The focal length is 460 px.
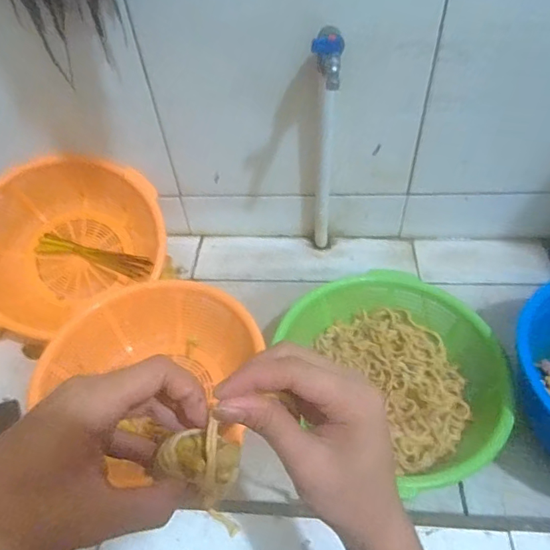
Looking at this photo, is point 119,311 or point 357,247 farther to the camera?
point 357,247

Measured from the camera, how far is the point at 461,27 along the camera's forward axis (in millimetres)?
583

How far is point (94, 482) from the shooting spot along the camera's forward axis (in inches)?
8.30

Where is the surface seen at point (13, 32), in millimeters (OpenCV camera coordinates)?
(-337, -312, 591)

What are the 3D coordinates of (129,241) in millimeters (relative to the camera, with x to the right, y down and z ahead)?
(-260, -60, 817)

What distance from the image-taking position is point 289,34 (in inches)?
23.99

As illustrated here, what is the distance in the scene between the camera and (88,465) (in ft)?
0.693

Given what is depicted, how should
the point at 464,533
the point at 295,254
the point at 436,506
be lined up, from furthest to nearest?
the point at 295,254, the point at 436,506, the point at 464,533

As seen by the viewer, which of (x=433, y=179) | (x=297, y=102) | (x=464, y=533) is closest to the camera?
(x=464, y=533)

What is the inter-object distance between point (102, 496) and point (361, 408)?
0.130m

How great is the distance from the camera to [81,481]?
207 mm

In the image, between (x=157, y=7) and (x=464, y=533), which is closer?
(x=464, y=533)

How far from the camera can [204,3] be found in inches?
22.95

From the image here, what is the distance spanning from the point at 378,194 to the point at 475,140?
174 mm

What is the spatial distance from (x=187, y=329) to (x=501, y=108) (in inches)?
22.46

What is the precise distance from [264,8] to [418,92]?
239mm

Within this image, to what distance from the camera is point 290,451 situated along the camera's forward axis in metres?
0.238

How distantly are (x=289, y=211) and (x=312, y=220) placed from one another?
0.144ft

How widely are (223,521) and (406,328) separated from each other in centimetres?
35.8

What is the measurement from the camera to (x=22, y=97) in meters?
0.660

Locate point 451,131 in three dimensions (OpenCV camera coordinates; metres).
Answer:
(0.266, -0.216, 0.693)

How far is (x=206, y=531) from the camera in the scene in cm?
45.8

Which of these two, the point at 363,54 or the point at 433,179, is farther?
the point at 433,179
